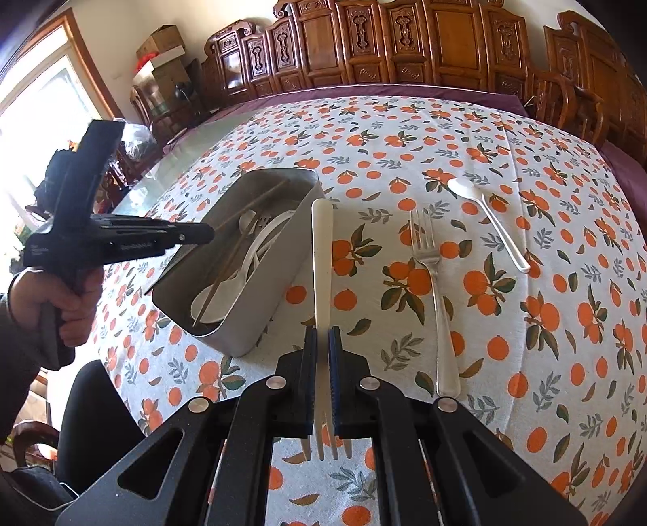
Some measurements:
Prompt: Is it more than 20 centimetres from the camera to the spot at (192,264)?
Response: Yep

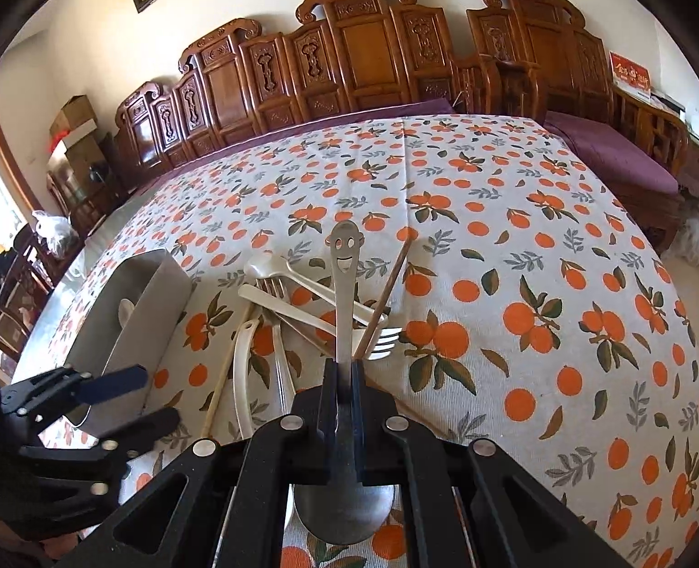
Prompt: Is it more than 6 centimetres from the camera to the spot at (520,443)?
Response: Yep

